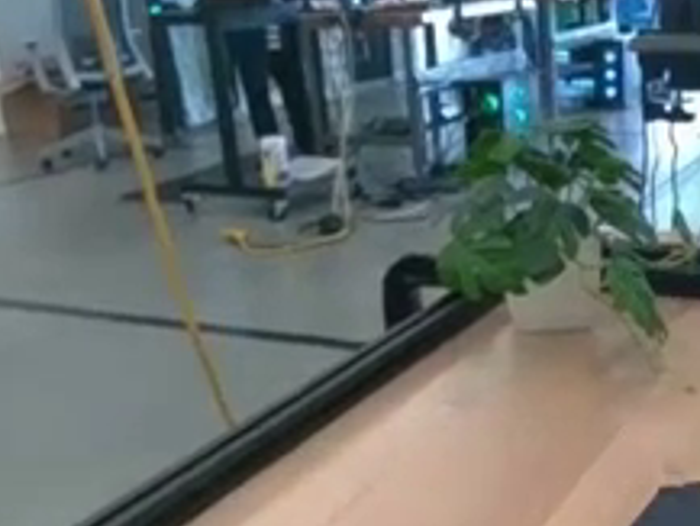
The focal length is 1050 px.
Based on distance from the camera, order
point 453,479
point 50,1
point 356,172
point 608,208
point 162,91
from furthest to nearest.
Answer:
point 50,1 → point 162,91 → point 356,172 → point 608,208 → point 453,479

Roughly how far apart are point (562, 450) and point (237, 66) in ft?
11.95

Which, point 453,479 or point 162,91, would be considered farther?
point 162,91

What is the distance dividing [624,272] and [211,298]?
2.65 meters

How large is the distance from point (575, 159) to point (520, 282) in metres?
0.10

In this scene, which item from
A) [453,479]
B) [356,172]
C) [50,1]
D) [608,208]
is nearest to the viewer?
[453,479]

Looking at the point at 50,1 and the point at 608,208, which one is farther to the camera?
the point at 50,1

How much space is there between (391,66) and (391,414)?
143.65 inches

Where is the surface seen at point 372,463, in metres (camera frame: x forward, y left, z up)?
(0.546, -0.013, -0.103)

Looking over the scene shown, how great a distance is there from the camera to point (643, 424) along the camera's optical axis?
21.45 inches

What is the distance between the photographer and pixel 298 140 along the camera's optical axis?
403.6 centimetres

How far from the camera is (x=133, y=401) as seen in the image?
8.462 ft

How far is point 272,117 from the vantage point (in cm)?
407.6

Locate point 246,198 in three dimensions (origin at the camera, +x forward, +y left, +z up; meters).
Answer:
(4.267, 0.369, 0.243)

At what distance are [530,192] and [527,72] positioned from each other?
331.8 cm

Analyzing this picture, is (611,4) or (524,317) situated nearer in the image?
(524,317)

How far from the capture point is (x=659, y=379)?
23.57 inches

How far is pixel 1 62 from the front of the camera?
546.3cm

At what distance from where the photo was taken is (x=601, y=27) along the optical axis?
428.7 cm

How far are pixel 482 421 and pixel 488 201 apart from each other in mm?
159

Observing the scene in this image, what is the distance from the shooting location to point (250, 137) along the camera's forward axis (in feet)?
13.99

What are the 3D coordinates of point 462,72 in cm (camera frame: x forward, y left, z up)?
(380.1, -41.1, 68.0)

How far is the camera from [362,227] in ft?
12.55
